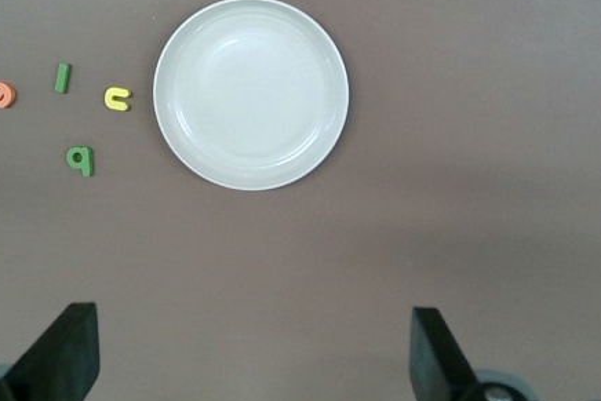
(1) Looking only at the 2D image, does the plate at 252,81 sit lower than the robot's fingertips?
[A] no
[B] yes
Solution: A
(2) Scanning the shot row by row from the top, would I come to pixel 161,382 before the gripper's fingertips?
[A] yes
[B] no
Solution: B
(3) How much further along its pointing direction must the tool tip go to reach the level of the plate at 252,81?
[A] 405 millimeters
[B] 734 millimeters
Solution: A
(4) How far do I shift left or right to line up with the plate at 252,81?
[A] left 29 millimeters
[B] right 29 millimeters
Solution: A
